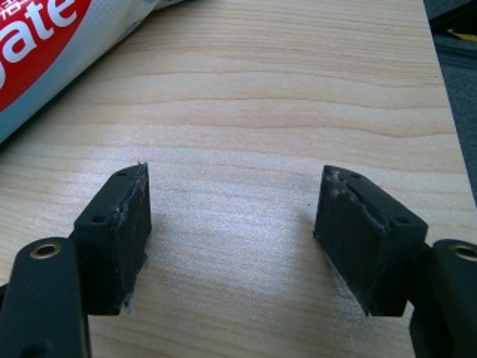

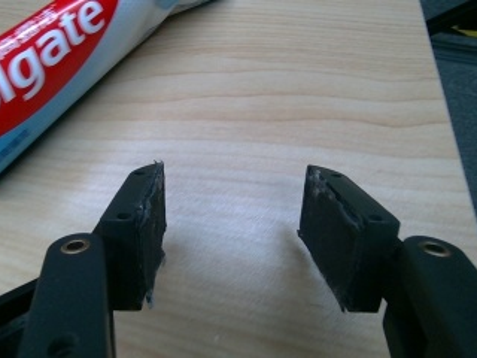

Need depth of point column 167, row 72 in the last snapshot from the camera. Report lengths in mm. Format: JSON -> {"value_mm": 154}
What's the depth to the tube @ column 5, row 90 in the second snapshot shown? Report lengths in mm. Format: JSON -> {"value_mm": 100}
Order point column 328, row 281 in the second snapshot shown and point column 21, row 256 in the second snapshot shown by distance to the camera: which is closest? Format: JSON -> {"value": "point column 328, row 281 in the second snapshot shown"}
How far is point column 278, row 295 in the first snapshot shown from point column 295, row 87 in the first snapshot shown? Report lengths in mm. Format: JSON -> {"value_mm": 87}
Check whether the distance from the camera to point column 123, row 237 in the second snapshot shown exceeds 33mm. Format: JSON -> {"value": true}
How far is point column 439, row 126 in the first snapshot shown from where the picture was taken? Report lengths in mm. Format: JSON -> {"value_mm": 138}
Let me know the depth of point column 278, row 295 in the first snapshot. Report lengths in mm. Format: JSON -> {"value_mm": 100}
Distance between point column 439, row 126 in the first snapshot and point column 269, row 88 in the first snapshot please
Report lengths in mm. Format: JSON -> {"value_mm": 70}
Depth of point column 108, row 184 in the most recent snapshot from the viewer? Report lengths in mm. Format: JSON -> {"value_mm": 123}
